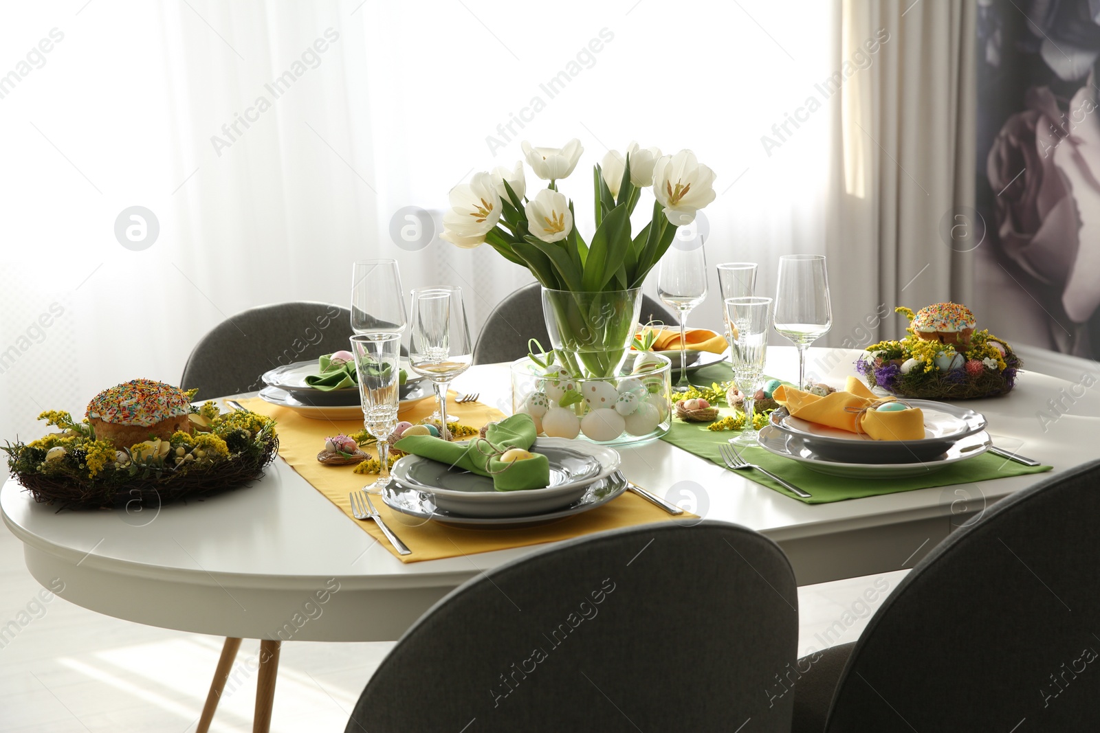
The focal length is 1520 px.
> Find the depth of the silver charger plate at pixel (434, 513). [m] Digits only.
1.71
> Estimate the real-world distance between the spot at pixel (590, 321) and the green placemat at pixel (836, 483). [m] Digits only.
0.41
> Find the distance between the spot at pixel (594, 573) and the camera. [m] Digits only.
1.35
> The green placemat at pixel (836, 483) is how far from the camera (m)? Digits only.
1.83
> what is distance between the silver charger plate at pixel (434, 513) and the champagne flute at pixel (379, 391)
[m] Digits only.
0.20
> Distance, the spot at pixel (951, 579) to the spot at pixel (594, 573) (m)? Digits only.
0.40
